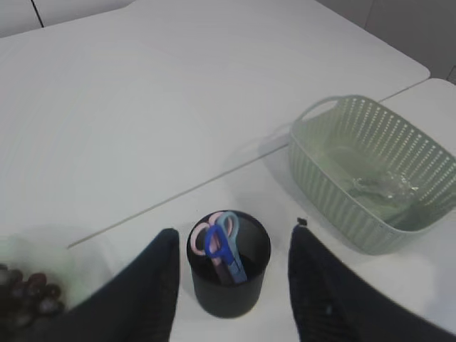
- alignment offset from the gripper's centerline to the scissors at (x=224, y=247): left by 0.7 cm, then down by 13.4 cm
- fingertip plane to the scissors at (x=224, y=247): 19.2 cm
